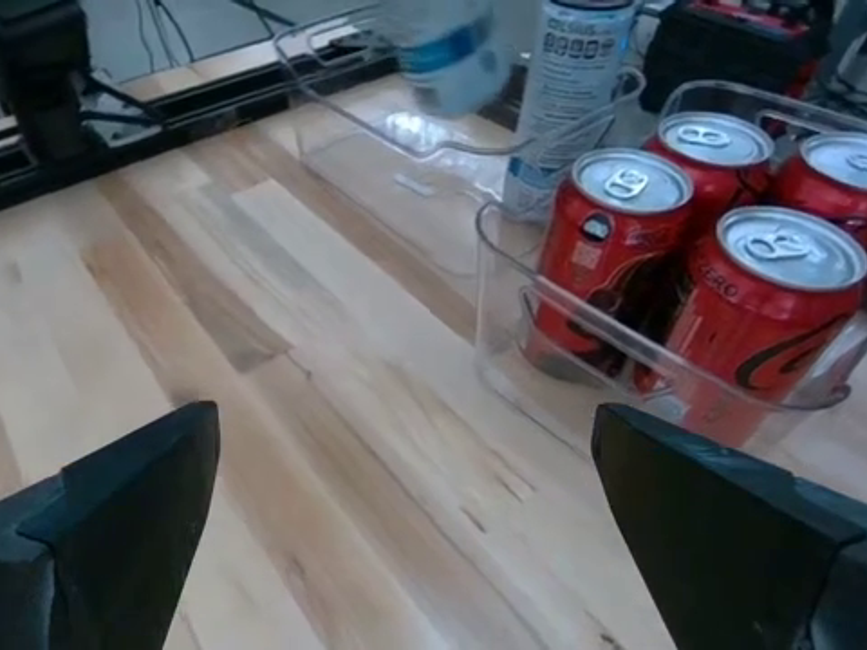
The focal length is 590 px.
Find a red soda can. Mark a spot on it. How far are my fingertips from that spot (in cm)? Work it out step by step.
Where the fingertips would meet: pixel (412, 428), depth ≈ 10.9 cm
Red soda can: pixel (779, 271), depth ≈ 22.9 cm
Forward = object depth - fingertip depth = 22.9 - 10.9 = 12.0 cm
Right of the fingertips ≈ 15.7 cm
Down from the fingertips ≈ -4.1 cm
Straight-line distance = √(forward² + right² + down²) = √(12.0² + 15.7² + (-4.1)²) = 20.2 cm
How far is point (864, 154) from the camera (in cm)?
28.4
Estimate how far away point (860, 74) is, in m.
2.502
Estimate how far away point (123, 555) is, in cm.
7.2
